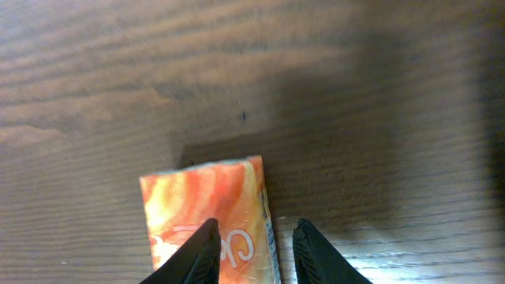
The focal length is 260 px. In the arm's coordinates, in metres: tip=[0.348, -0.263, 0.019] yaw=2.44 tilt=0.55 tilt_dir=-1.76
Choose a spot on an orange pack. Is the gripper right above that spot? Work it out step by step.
Orange pack: at (215, 189)
Where the gripper would land: (253, 231)
Offset right in the picture ≈ -0.014 m
Offset up in the picture ≈ 0.015 m
Picture right, in the arm's axes = (cos(yaw), sin(yaw)) = (cos(2.44), sin(2.44)) = (-0.764, 0.645)
Picture up, in the arm's axes = (-sin(yaw), cos(yaw)) = (-0.645, -0.764)
Move = offset right × picture right + offset up × picture up = -0.014 × (-0.764, 0.645) + 0.015 × (-0.645, -0.764) = (0.001, -0.020) m
Goal = tip + move = (0.348, -0.263) + (0.001, -0.020) = (0.349, -0.283) m
Length of the move = √(0.001² + (-0.020)²) = 0.02002 m
Lined up (within 0.02 m)? 0.02002 ≥ 0.02, so no
